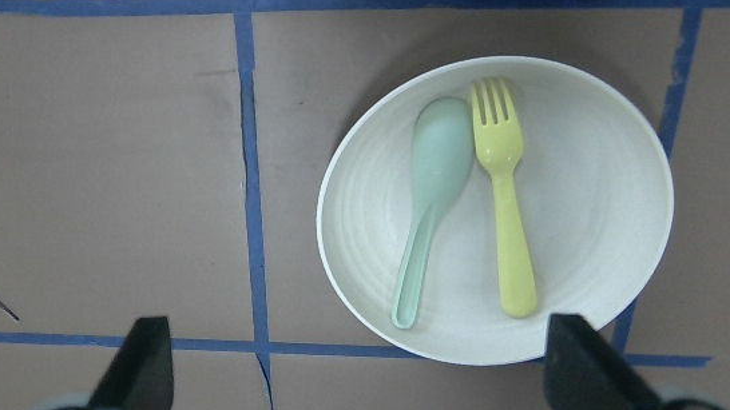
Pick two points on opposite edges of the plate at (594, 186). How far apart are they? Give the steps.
True size ≈ 18.4 cm
Edges: (333, 285), (654, 132)
Size in pixels = √((654 − 333)² + (285 − 132)²) = 356 px
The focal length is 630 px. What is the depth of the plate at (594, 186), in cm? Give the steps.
Depth = focal length × true size / size in pixels = 630 × 18.4 / 356 = 32.6 cm
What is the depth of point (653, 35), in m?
0.318
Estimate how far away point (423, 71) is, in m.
0.323
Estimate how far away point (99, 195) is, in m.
0.351
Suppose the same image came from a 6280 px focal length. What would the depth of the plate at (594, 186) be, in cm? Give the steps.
Depth = focal length × true size / size in pixels = 6280 × 18.4 / 356 = 324.6 cm
